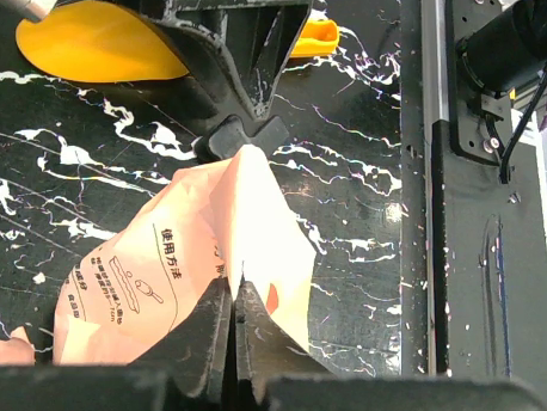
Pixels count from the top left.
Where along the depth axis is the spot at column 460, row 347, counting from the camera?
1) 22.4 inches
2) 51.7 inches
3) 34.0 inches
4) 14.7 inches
4) 14.7 inches
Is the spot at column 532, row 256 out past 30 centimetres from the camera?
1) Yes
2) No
1) Yes
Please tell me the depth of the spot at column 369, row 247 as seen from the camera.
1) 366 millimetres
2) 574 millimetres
1) 366 millimetres
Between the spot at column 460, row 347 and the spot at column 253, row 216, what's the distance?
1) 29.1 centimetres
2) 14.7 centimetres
1) 29.1 centimetres
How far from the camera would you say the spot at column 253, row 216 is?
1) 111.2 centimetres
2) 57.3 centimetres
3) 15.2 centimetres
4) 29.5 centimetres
3) 15.2 centimetres
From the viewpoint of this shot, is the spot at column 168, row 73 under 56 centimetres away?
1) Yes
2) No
1) Yes
